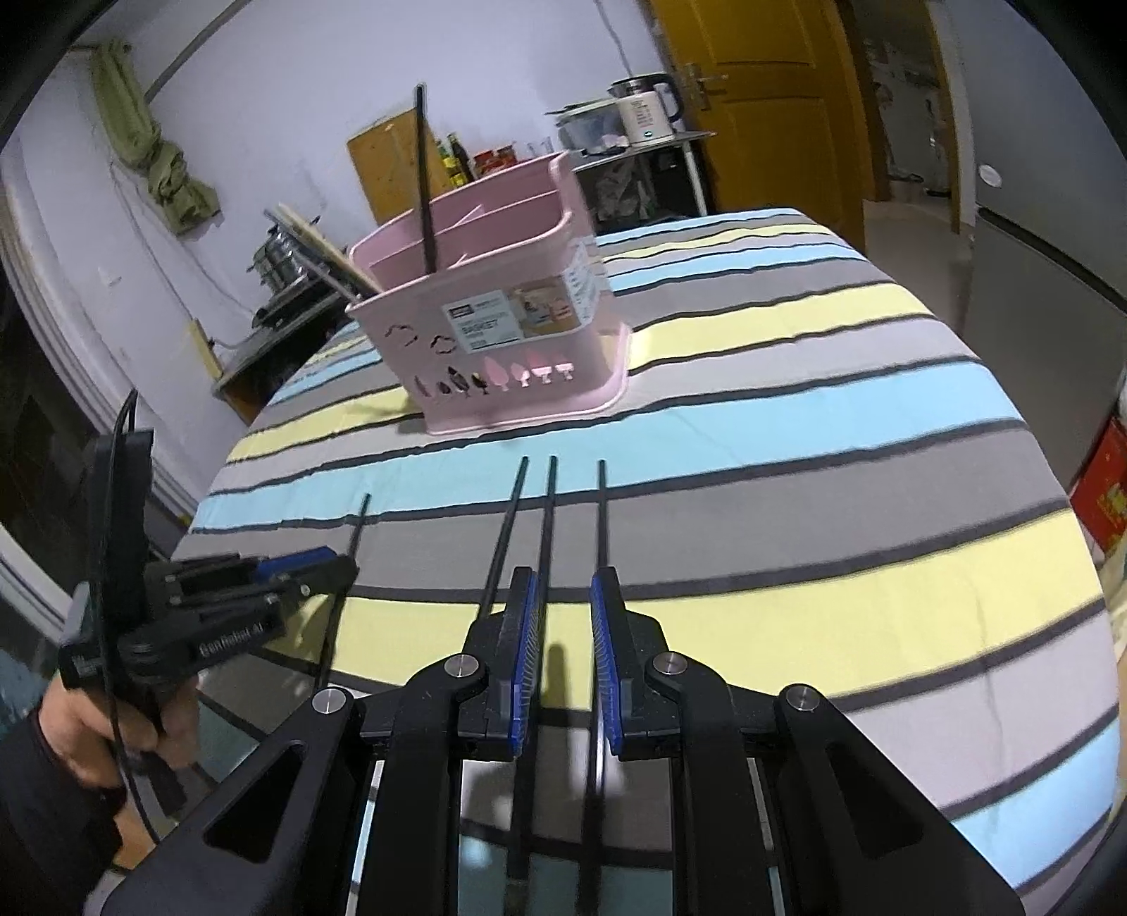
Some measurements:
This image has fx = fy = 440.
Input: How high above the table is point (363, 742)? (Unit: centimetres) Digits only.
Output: 9.3
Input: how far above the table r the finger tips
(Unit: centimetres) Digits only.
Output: 4.2
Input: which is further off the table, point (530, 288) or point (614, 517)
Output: point (530, 288)
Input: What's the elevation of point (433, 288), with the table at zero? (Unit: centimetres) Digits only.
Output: 9.5
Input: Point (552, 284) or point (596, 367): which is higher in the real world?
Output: point (552, 284)
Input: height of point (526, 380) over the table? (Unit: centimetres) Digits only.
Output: 2.0
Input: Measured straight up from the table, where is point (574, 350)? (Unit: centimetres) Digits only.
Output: 3.5
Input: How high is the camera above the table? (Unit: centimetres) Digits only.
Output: 15.6
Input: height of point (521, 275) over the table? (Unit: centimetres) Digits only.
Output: 8.6
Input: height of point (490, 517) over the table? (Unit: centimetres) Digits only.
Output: 0.0
